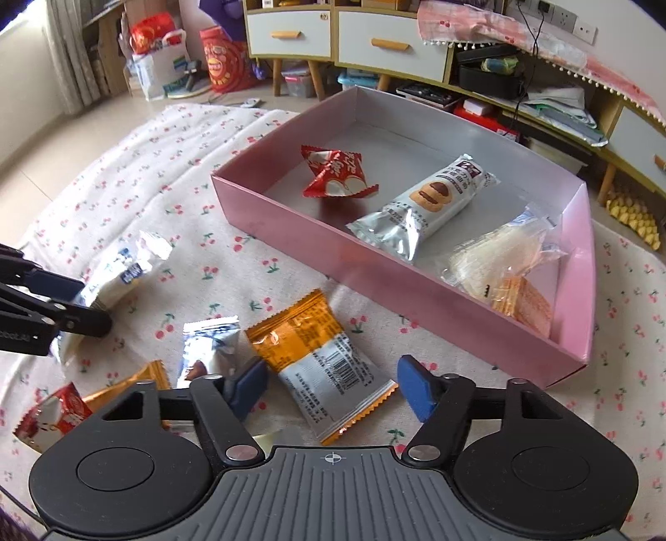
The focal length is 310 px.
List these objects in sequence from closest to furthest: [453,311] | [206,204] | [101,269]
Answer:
[453,311] → [101,269] → [206,204]

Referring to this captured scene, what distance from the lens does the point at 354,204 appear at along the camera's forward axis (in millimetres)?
231

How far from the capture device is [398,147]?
27.7cm

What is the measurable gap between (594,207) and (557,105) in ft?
1.187

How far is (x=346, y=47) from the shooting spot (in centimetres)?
79.3

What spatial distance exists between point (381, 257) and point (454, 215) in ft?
0.309

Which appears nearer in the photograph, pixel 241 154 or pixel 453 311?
pixel 453 311

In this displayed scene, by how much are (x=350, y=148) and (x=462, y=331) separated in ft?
0.666

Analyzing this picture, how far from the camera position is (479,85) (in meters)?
0.691

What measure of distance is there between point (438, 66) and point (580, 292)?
2.900ft

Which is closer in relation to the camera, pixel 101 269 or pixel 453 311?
pixel 453 311

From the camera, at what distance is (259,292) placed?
18.7 cm

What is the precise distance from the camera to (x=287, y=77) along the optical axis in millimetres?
1014

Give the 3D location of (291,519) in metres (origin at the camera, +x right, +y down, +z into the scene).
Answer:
(-0.007, 0.037, 0.039)

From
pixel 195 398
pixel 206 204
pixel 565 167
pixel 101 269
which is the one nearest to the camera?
pixel 195 398

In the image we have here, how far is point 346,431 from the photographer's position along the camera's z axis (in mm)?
144

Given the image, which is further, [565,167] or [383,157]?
[565,167]

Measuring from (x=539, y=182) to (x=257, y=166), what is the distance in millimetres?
253

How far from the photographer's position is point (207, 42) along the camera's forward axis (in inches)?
38.53

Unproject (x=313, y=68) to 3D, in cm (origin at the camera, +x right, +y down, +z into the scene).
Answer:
(-7.6, -80.0, 93.5)

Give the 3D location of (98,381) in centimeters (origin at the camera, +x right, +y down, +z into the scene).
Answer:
(-15.1, 6.0, 15.0)

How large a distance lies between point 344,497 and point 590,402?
0.198 meters

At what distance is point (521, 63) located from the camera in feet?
1.963
